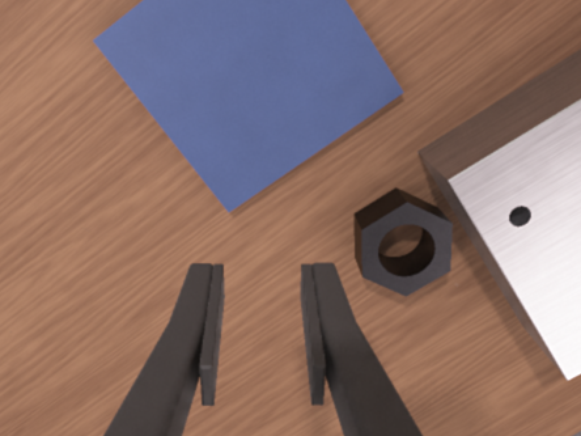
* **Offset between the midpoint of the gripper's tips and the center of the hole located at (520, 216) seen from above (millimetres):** 99
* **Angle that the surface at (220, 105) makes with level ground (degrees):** 0
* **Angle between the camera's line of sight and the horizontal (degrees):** 69
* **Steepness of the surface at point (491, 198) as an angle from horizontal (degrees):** 0
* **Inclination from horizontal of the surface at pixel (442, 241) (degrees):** 0
